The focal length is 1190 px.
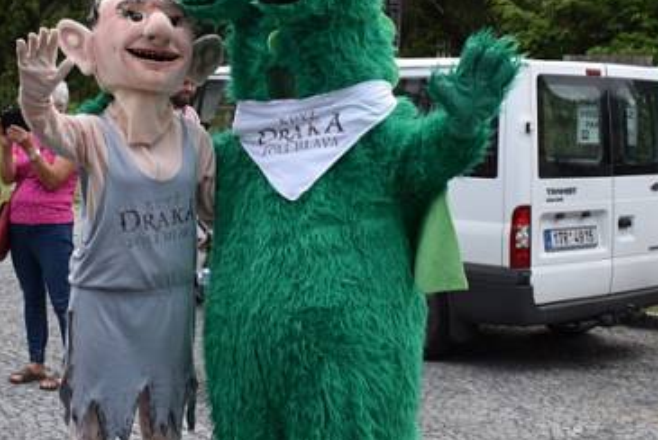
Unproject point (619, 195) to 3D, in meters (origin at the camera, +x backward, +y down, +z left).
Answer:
(-8.08, -0.17, -1.97)

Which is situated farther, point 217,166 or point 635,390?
point 635,390

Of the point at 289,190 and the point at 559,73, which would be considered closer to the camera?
the point at 289,190

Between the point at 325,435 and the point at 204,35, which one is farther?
the point at 204,35

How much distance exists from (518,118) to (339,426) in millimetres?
4620

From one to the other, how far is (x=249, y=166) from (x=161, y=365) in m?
0.64

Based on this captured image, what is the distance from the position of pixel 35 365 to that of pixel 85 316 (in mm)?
3572

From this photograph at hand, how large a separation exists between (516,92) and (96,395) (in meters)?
4.52

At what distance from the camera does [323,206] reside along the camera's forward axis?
10.7ft

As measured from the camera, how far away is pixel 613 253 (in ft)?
26.6

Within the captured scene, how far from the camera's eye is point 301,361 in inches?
126

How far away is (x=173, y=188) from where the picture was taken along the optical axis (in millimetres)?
3495

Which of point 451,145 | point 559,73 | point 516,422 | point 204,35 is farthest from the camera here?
point 559,73

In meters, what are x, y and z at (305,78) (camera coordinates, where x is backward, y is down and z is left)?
(-3.43, -0.41, 0.07)

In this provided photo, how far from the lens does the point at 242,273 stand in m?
3.32

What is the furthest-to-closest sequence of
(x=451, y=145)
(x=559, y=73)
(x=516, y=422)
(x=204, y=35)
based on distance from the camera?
(x=559, y=73) > (x=516, y=422) > (x=204, y=35) > (x=451, y=145)

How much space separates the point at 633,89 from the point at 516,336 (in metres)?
2.15

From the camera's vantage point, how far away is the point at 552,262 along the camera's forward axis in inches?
302

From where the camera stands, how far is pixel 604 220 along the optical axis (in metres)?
8.03

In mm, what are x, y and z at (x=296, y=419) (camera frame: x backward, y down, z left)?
(-3245, 540, 88)

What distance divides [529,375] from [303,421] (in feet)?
15.5

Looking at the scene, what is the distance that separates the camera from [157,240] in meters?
3.48

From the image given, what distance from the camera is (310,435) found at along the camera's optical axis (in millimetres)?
3208
